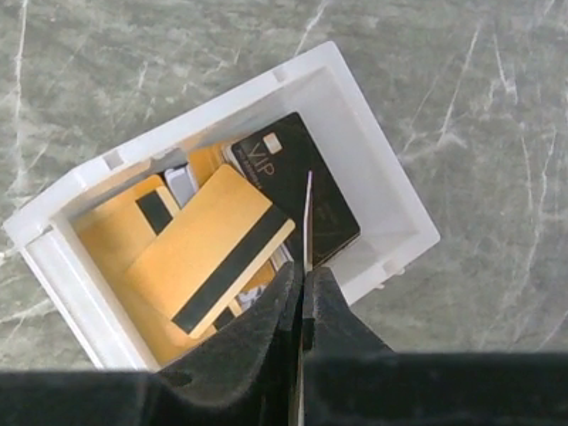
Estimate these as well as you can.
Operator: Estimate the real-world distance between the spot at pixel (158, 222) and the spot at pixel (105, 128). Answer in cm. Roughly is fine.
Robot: Around 6 cm.
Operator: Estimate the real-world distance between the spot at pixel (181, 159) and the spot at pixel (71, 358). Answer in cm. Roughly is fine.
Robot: Around 12 cm.
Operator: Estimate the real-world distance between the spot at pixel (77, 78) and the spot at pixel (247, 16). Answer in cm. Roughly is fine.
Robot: Around 11 cm.
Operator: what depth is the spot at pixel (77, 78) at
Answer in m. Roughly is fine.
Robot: Close to 0.32 m.
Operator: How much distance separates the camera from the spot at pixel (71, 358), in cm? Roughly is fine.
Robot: Around 31 cm.
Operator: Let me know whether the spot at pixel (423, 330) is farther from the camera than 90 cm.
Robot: nope
